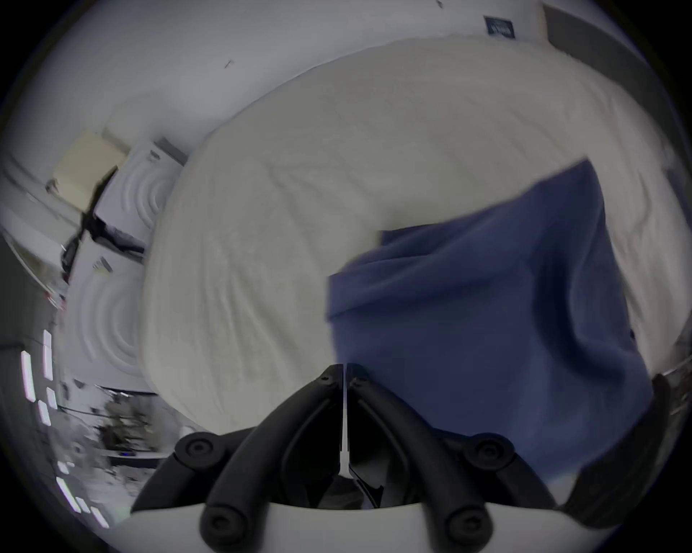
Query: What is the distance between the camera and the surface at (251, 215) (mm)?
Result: 250
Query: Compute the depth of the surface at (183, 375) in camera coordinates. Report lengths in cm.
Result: 24.5
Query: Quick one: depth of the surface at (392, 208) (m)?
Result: 0.168
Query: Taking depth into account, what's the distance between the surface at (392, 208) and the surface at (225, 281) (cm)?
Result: 21.9
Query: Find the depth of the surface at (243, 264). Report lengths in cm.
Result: 22.9
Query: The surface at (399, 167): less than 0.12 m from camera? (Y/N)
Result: N
